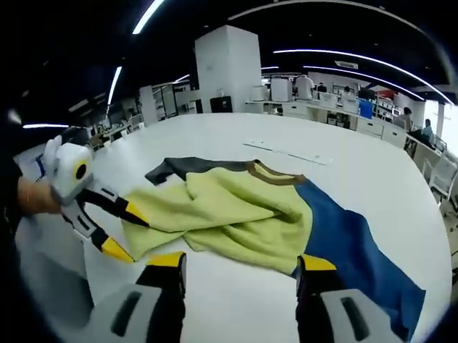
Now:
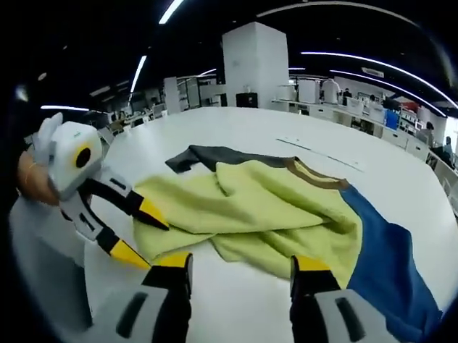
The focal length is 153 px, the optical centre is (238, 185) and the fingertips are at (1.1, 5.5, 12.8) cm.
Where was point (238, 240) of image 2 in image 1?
[204, 234]
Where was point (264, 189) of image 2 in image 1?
[226, 192]
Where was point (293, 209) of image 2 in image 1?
[248, 206]
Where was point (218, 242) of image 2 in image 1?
[188, 237]
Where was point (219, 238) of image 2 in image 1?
[189, 234]
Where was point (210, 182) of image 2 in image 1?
[182, 190]
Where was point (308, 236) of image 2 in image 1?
[261, 227]
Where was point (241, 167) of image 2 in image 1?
[207, 175]
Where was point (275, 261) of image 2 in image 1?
[234, 249]
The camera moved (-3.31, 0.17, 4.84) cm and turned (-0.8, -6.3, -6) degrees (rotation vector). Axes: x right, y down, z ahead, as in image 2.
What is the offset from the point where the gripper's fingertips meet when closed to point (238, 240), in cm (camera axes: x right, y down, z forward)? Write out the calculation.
Same point in image 1: (204, 234)
Lens distortion: too large to triangulate
Depth ≈ 16.7 cm
Right of the camera ≈ 0.1 cm
Down from the camera ≈ 6.3 cm
From the fingertips = (right, down, depth) - fingertips = (0.1, 6.3, 16.7) - (1.1, 5.5, 12.8) = (-1.0, 0.8, 3.9) cm
Would the fingertips close on that exact spot? no
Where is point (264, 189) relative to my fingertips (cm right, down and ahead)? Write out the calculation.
Same point in image 1: (226, 192)
Lens distortion: small
Without the rotation = (226, 192) rotated by (0.8, 6.3, 6) degrees = (242, 189)
Disparity in x = 242 - 264 = -22 px
Pixels from centre = 242 - 238 = 4 px
Depth = (focal length × move right - pixels from centre × move ahead) / disparity = (153 × (-3.31) - 4 × 4.84) / (-22) = (-506.43 - 19.36) / (-22) = -525.79 / (-22) = 23.9 cm
Right of the camera ≈ 4.1 cm
Down from the camera ≈ 0.8 cm
From the fingertips = (right, down, depth) - fingertips = (4.1, 0.8, 23.9) - (1.1, 5.5, 12.8) = (3.0, -4.7, 11.1) cm
Would the fingertips close on that exact spot? no
